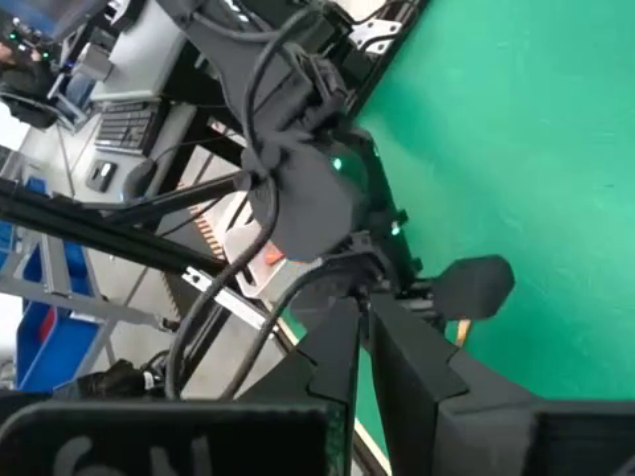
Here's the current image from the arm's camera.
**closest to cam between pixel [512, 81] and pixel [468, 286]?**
Pixel [468, 286].

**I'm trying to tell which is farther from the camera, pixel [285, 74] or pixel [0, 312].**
Pixel [0, 312].

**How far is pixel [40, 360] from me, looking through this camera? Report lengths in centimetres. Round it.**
211 cm.

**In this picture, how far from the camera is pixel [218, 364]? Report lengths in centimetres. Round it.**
66 cm.

